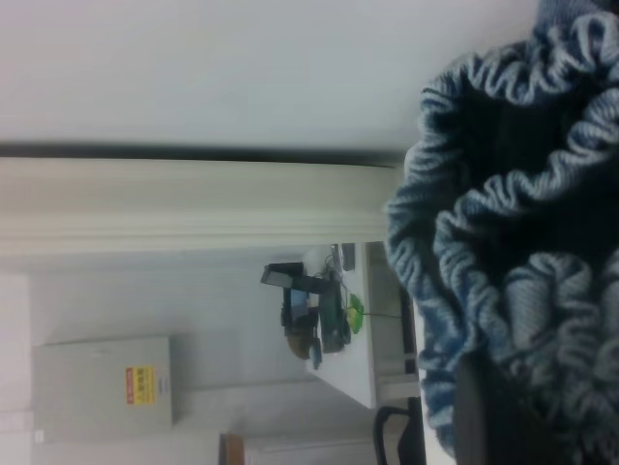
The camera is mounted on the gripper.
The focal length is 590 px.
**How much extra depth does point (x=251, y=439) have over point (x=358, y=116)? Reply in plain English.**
In this image, point (x=251, y=439) is behind point (x=358, y=116) by roughly 216.1 cm.

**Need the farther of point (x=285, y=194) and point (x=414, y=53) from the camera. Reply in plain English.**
Between point (x=285, y=194) and point (x=414, y=53), the greater distance from the camera belongs to point (x=285, y=194).

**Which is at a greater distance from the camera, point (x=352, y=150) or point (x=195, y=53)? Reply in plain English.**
For point (x=352, y=150) versus point (x=195, y=53), the deeper object is point (x=352, y=150).

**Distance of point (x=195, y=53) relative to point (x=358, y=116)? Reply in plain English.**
The Euclidean distance from point (x=358, y=116) to point (x=195, y=53) measures 30.2 cm.

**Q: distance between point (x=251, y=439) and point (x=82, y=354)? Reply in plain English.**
Straight-line distance, point (x=251, y=439) to point (x=82, y=354): 95.8 cm.

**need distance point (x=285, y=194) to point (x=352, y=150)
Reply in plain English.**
Taking depth into account, point (x=285, y=194) and point (x=352, y=150) are 15.7 cm apart.

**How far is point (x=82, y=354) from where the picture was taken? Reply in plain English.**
The camera is separated from point (x=82, y=354) by 297.3 cm.

